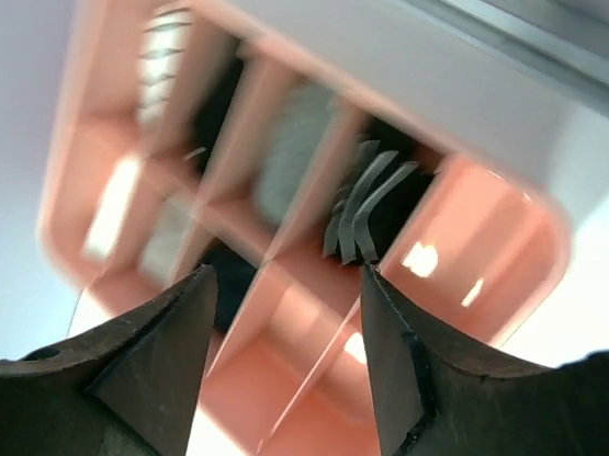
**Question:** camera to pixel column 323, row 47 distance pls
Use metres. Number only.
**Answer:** 0.290

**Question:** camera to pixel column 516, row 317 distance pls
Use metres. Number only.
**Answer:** 0.184

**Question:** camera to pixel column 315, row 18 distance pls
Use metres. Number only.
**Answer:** 0.289

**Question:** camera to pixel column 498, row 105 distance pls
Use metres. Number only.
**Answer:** 0.247

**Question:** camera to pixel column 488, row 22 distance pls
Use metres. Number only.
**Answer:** 0.249

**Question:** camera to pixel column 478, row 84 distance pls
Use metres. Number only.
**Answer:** 0.249

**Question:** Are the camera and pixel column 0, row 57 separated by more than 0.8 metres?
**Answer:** No

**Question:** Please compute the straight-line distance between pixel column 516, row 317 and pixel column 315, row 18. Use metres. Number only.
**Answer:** 0.224

